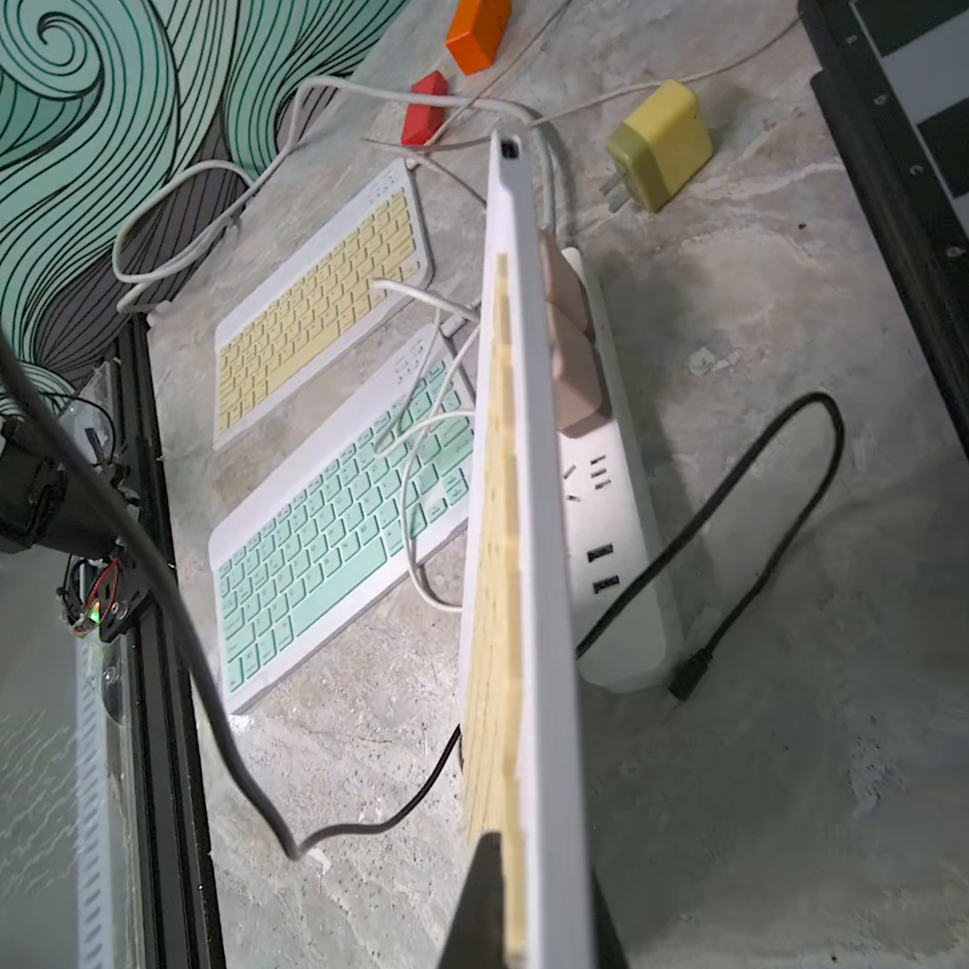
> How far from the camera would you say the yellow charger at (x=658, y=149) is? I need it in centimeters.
31.3
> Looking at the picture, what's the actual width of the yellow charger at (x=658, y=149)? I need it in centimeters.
4.4
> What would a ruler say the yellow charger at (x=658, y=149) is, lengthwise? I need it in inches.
2.7
